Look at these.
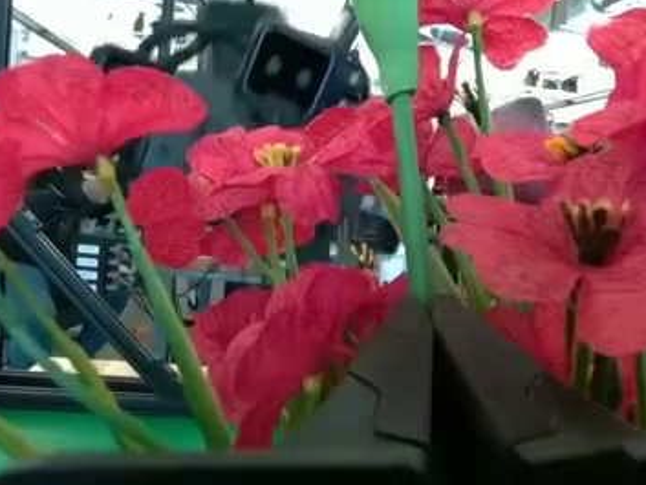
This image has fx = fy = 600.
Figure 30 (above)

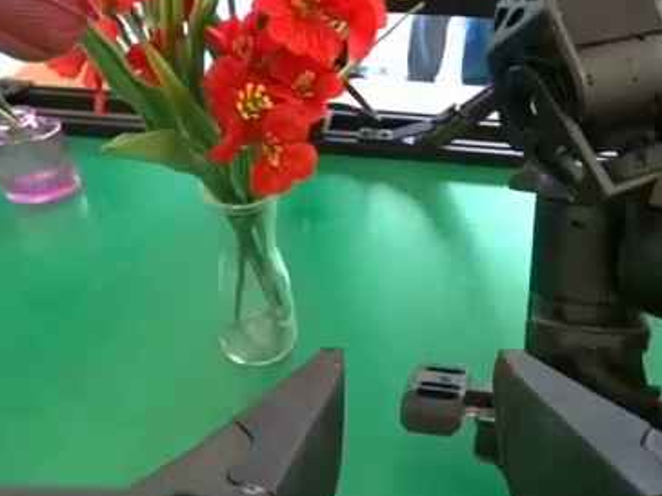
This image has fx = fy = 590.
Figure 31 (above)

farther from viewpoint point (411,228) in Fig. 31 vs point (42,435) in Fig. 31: Point (411,228) in Fig. 31.
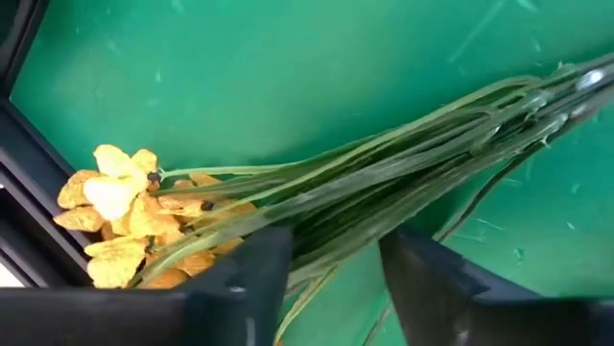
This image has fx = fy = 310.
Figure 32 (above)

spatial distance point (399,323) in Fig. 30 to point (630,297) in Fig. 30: 3.6 centimetres.
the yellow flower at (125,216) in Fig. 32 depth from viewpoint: 10.4 centimetres.
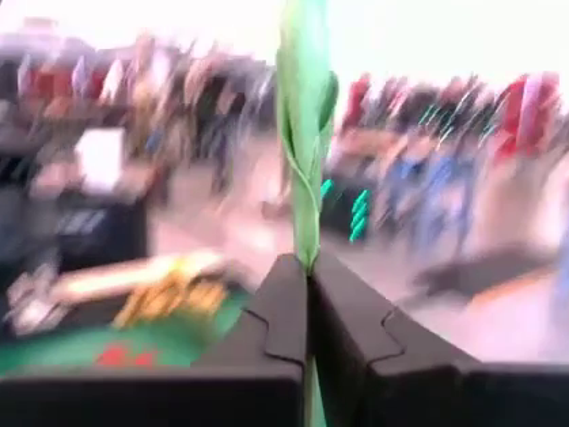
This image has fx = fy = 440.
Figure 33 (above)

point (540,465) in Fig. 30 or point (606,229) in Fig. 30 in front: Point (540,465) in Fig. 30.
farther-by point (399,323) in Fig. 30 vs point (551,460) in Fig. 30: 3.7 centimetres.
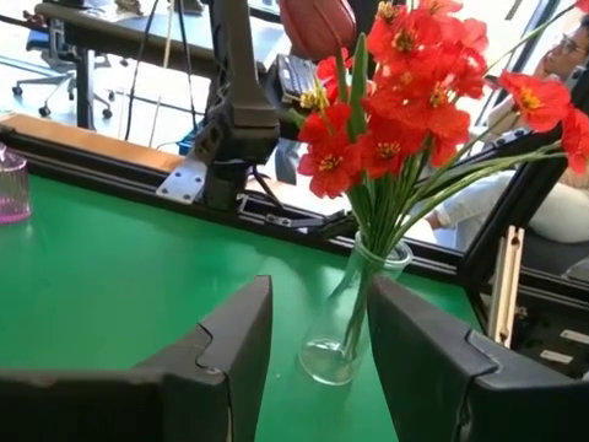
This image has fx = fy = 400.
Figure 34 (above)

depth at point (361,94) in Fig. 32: 8.7 centimetres.
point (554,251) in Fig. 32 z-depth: 8.5 centimetres.
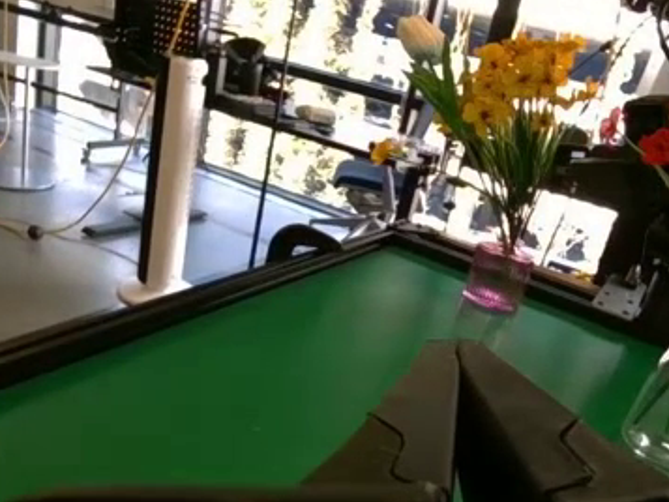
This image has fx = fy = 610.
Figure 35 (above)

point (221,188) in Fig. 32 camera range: 10.2 centimetres.
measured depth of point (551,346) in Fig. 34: 57.6 centimetres.
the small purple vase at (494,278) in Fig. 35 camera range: 67.0 centimetres.
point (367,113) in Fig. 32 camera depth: 8.8 centimetres.
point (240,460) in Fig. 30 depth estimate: 3.5 centimetres.
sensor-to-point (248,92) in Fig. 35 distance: 248.2 centimetres.
